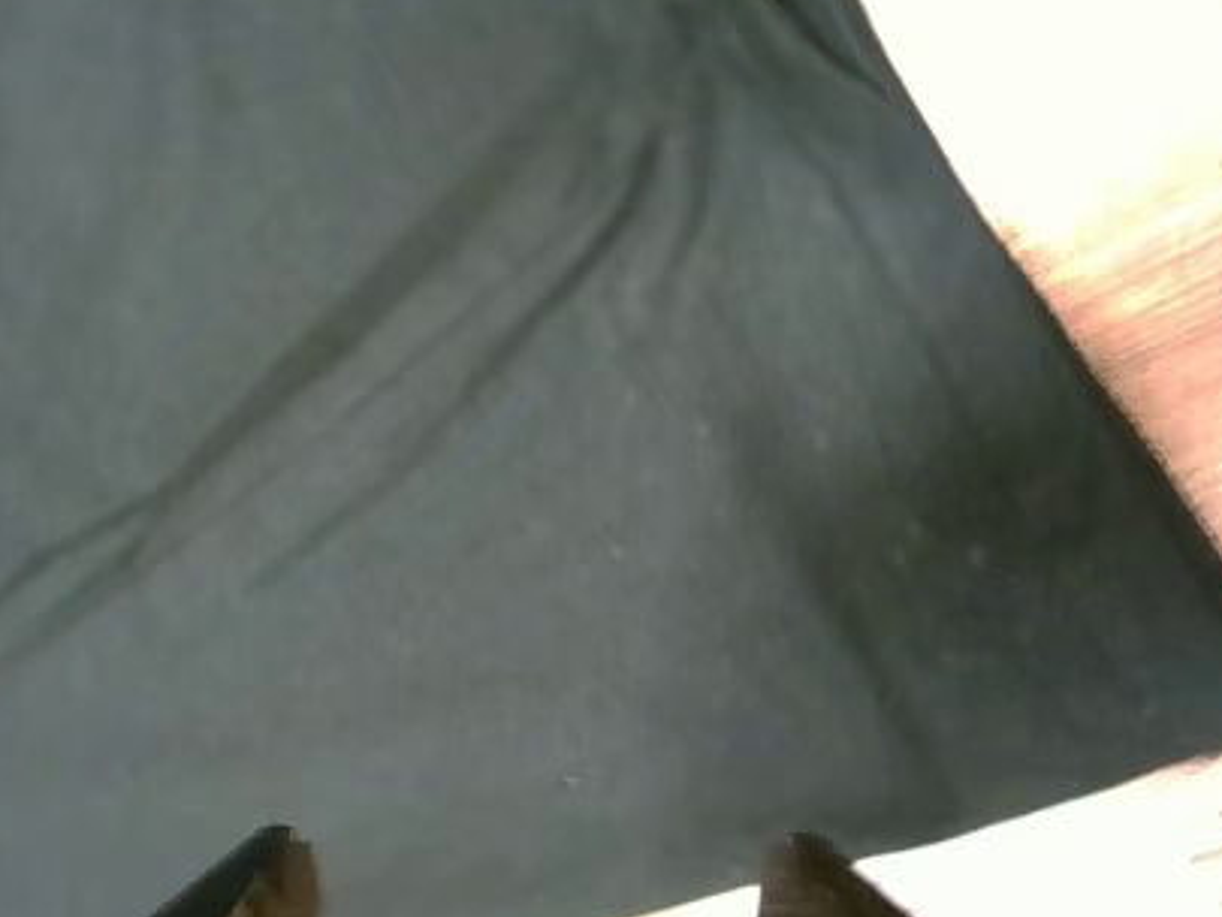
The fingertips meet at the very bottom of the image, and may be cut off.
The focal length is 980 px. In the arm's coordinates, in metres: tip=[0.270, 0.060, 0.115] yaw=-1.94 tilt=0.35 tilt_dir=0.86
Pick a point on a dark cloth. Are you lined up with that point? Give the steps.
Dark cloth: pixel (351, 411)
Going straight down, the gripper lands at: (733, 514)
Gap right in the image ≈ -0.092 m
Gap up in the image ≈ 0.015 m
Image right, in the arm's axes = (cos(yaw), sin(yaw)) = (cos(-1.94), sin(-1.94)) = (-0.361, -0.933)
Image up, in the arm's axes = (-sin(yaw), cos(yaw)) = (0.933, -0.361)
Move = gap right · image right + gap up · image up = -0.092 · (-0.361, -0.933) + 0.015 · (0.933, -0.361) = (0.047, 0.080) m
Target = tip + move = (0.270, 0.060) + (0.047, 0.080) = (0.317, 0.140) m
Length of the move = √(0.047² + 0.080²) = 0.093 m
Lined up (within 0.02 m)? 0.093 ≥ 0.02, so no
